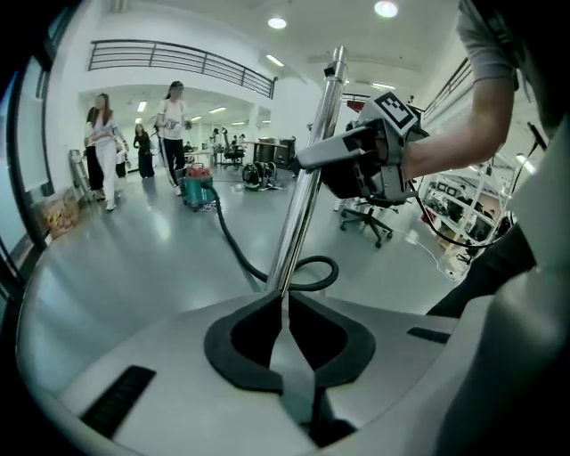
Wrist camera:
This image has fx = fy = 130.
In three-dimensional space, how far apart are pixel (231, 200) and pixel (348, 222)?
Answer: 143.3 centimetres.
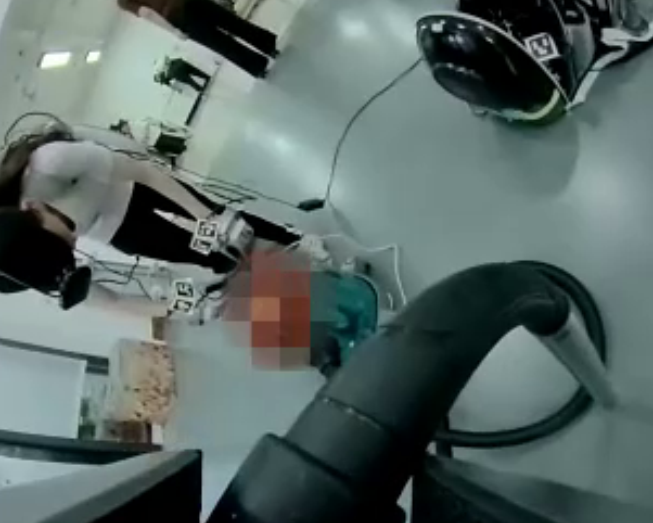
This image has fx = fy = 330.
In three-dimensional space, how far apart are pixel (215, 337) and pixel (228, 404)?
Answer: 53.7 centimetres.
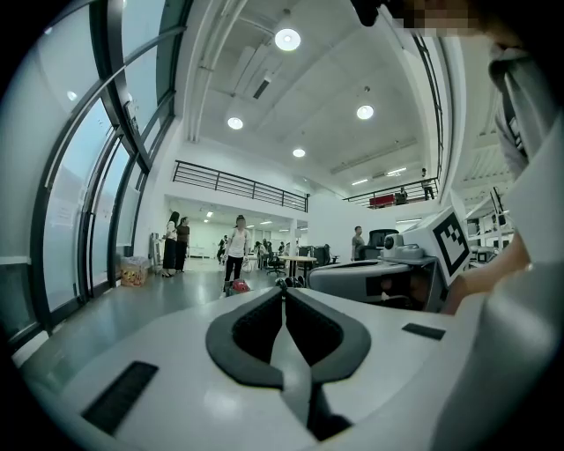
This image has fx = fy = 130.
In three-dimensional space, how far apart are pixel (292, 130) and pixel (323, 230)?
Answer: 486.3 centimetres.
